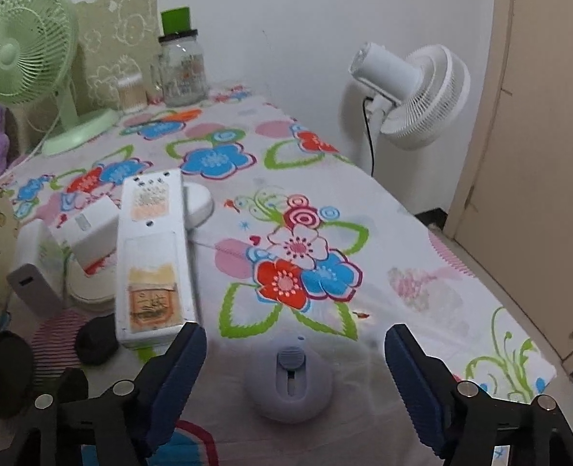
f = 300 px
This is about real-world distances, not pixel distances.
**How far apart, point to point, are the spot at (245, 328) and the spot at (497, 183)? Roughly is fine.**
116 cm.

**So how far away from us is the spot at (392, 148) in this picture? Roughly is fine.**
93 cm.

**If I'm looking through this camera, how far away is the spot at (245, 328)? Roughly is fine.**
15 cm.

